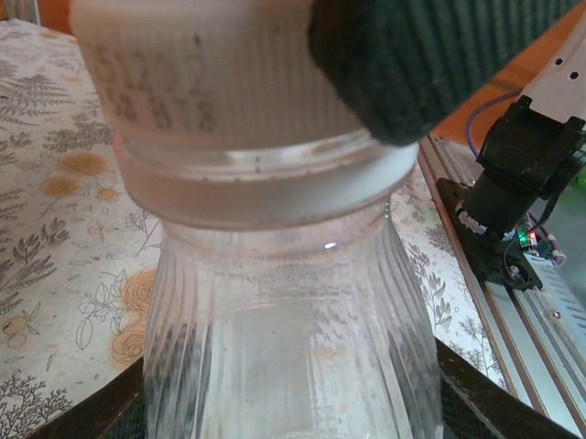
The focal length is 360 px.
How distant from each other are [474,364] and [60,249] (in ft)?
1.032

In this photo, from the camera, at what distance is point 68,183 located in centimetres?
30.7

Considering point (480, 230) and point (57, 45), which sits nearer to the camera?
point (480, 230)

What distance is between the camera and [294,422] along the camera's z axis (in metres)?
0.064

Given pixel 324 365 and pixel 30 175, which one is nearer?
pixel 324 365

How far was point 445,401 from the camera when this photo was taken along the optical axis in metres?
0.066

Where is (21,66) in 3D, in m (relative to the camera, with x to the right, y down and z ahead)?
(-0.355, -0.199, 0.461)

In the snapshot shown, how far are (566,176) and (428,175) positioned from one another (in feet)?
0.683

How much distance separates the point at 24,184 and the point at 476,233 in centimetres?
44.8

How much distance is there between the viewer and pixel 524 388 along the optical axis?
0.849 ft

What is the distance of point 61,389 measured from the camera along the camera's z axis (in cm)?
18.1

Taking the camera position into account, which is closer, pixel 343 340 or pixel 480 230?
pixel 343 340

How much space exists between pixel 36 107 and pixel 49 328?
0.302m

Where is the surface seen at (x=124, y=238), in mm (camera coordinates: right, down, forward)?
(-130, 15, 275)

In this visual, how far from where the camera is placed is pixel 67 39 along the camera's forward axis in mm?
584

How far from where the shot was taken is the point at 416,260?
35.4 centimetres

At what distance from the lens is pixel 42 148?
1.099ft

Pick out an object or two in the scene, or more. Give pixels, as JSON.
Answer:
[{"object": "short clear ribbed bottle", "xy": [283, 338]}]
